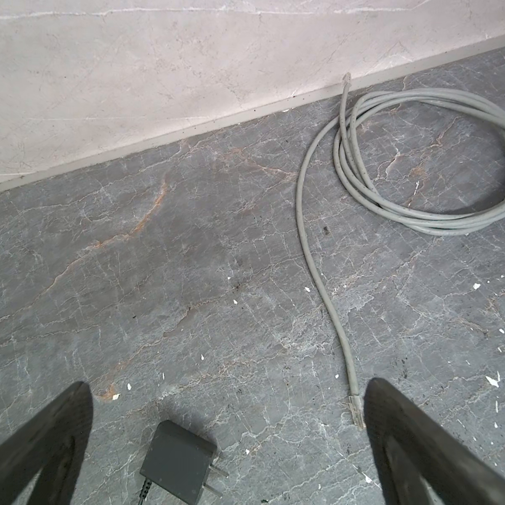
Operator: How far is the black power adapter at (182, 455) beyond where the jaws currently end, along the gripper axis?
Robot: Approx. 2.5 in.
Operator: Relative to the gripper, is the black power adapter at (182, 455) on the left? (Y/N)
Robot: Y.
